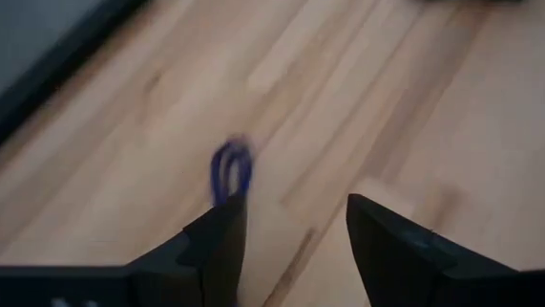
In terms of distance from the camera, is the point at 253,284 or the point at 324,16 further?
the point at 324,16

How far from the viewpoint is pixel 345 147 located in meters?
0.220

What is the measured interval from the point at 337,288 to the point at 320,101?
0.428ft

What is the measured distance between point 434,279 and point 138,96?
0.240m

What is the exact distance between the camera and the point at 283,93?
0.239 m

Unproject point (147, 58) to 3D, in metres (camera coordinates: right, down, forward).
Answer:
(-0.103, -0.078, 0.256)

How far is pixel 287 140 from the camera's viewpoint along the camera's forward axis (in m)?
0.225

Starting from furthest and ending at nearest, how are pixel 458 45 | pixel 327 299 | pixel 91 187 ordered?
pixel 458 45 > pixel 91 187 > pixel 327 299

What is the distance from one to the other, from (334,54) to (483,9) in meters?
0.140

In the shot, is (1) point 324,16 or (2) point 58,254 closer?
(2) point 58,254

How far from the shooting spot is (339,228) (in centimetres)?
20.0

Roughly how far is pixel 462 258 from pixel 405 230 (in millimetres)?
15

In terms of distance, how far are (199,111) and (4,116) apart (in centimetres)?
15.3

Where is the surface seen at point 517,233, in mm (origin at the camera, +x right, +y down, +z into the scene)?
(156, 51, 193)

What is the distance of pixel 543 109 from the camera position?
0.733ft

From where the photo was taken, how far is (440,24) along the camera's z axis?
26.0cm

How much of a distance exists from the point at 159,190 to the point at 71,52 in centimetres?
15.0

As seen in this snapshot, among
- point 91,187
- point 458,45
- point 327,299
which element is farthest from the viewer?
point 458,45

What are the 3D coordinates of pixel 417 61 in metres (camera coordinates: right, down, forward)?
(0.116, -0.073, 0.245)

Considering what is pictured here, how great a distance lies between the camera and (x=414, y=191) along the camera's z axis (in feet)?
0.677

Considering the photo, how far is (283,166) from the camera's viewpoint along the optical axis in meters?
0.217

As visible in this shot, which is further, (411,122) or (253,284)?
(411,122)

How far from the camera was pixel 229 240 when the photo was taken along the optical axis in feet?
0.256
